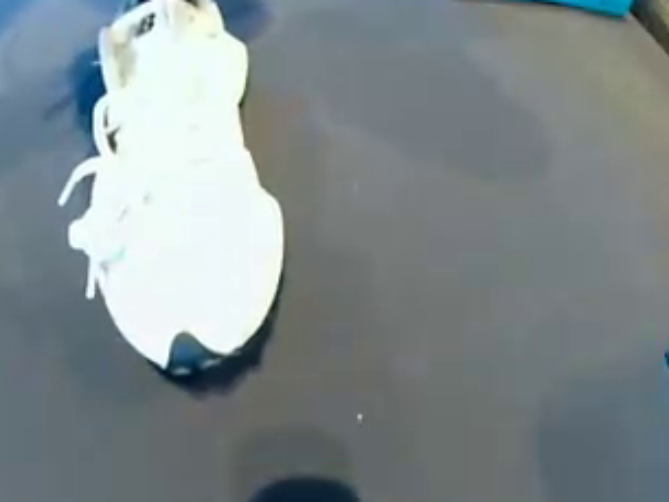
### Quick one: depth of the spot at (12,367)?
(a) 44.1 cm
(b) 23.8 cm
b

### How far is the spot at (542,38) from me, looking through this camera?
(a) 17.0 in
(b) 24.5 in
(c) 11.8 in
a

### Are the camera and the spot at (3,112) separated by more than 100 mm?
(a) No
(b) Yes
b

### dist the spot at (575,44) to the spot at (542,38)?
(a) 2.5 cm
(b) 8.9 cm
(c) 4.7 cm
c

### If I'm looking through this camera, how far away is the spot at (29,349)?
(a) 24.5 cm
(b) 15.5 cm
a

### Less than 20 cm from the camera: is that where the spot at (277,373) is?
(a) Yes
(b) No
b

